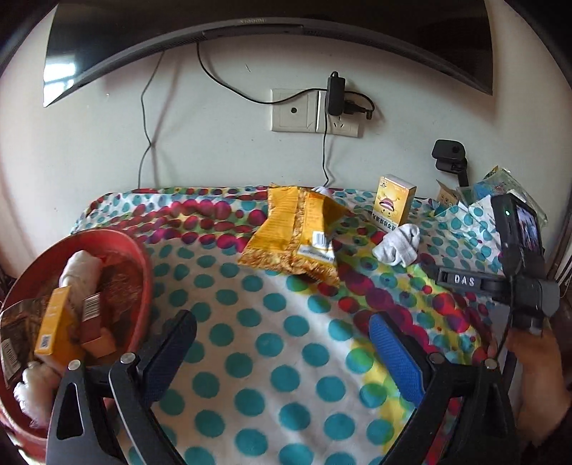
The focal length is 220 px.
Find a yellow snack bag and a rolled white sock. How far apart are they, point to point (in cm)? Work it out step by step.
Yellow snack bag: at (293, 233), depth ≈ 26.1 cm
Rolled white sock: at (397, 243), depth ≈ 24.8 cm
Gap in the image plane ≈ 13.0 cm
Depth gap = 26.1 - 24.8 = 1.3 cm
Total distance = √(gap in the image plane² + depth gap²) = √(13.0² + 1.3²) = 13.1 cm
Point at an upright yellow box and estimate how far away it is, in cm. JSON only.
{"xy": [393, 205], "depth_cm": 28.8}
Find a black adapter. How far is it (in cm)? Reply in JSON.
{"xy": [336, 95], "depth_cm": 28.9}
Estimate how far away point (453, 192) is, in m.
0.40
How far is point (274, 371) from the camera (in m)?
0.16
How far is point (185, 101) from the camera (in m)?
0.32
